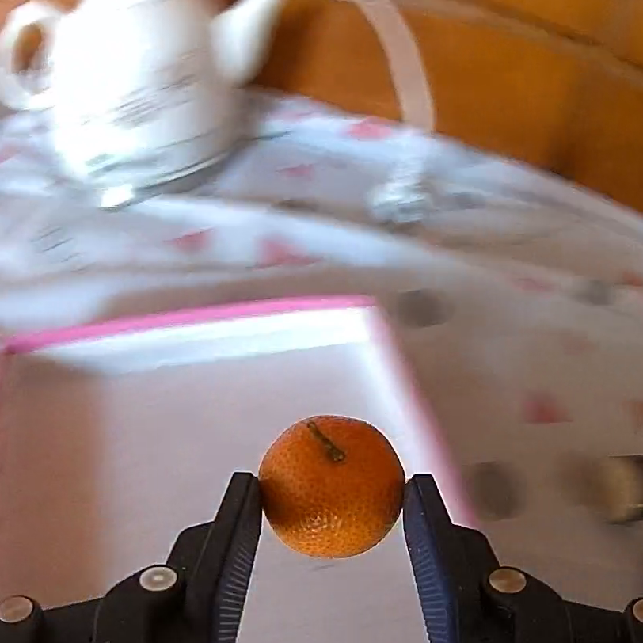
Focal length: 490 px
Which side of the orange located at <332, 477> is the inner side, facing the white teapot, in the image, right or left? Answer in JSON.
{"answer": "left"}
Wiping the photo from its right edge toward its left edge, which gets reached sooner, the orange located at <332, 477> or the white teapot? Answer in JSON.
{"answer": "the orange"}
